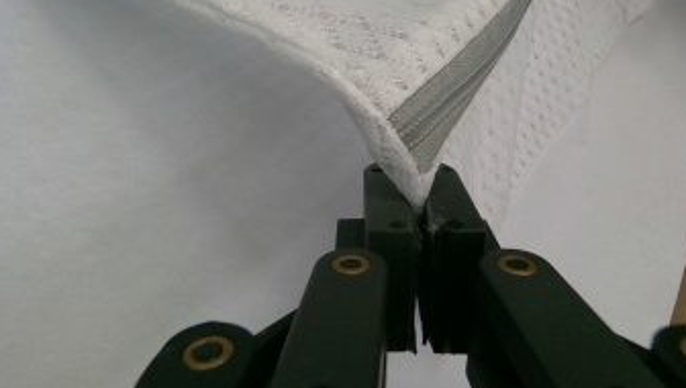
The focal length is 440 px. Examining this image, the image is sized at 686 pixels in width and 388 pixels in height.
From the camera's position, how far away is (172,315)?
111mm

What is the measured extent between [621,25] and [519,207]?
148mm

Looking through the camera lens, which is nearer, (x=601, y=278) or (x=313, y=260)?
(x=313, y=260)

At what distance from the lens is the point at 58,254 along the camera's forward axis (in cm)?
10.5

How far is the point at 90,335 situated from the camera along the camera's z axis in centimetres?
10.3

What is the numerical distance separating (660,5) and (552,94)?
0.484ft

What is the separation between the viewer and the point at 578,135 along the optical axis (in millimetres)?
198

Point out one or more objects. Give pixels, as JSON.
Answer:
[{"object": "grey zipper", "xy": [460, 88]}]

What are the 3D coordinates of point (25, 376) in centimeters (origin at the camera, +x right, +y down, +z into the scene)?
(-6.7, 3.9, 9.6)

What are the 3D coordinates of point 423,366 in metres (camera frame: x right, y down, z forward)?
(0.025, 0.053, 0.134)

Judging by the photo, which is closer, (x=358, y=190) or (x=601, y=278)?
(x=358, y=190)

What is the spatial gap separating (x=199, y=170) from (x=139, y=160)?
0.049ft

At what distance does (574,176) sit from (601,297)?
0.169 ft

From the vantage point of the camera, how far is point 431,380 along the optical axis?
0.441ft

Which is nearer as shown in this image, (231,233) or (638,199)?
(231,233)

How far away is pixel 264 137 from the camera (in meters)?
0.134

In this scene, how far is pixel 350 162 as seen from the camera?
143mm

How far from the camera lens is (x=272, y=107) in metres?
0.137
